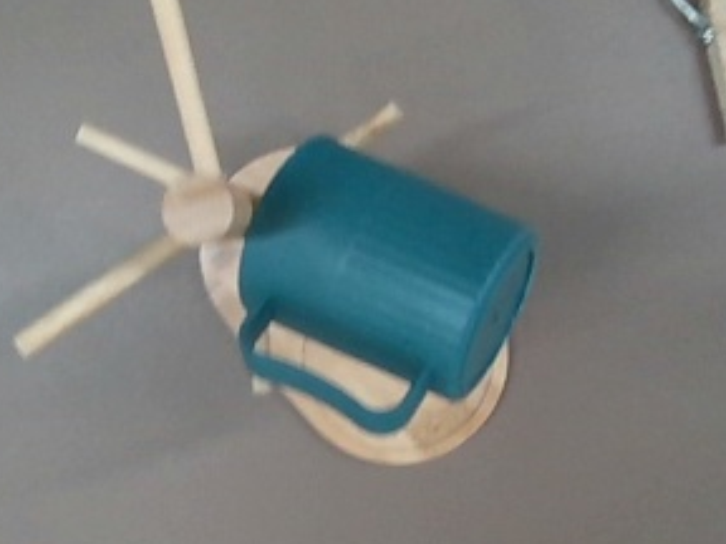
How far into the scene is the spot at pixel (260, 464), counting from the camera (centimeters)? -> 62.2
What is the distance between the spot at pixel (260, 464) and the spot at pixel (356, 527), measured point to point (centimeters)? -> 7.5
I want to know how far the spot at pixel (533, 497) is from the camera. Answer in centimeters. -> 62.6
